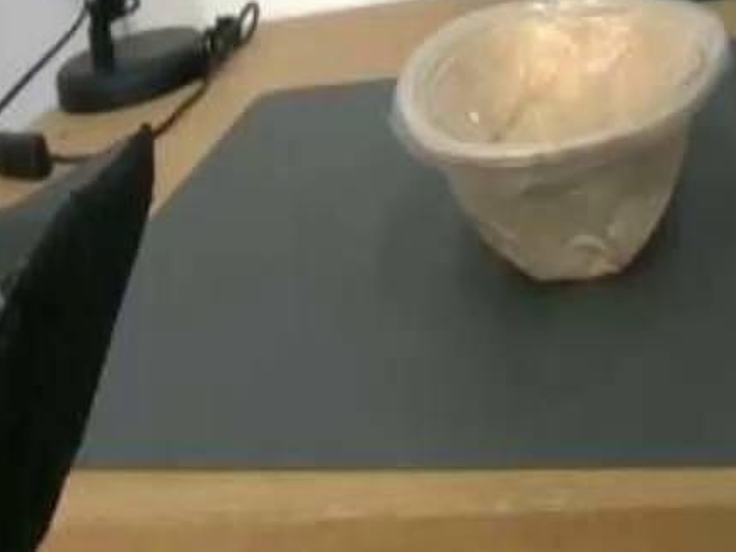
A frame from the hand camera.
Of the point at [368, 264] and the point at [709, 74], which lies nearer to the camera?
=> point at [709, 74]
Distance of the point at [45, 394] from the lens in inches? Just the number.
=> 3.9
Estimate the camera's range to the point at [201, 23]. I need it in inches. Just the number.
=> 37.0
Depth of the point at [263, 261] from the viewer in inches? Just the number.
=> 17.9
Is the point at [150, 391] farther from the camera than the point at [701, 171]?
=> no
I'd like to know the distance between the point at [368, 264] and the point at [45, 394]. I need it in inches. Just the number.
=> 13.1
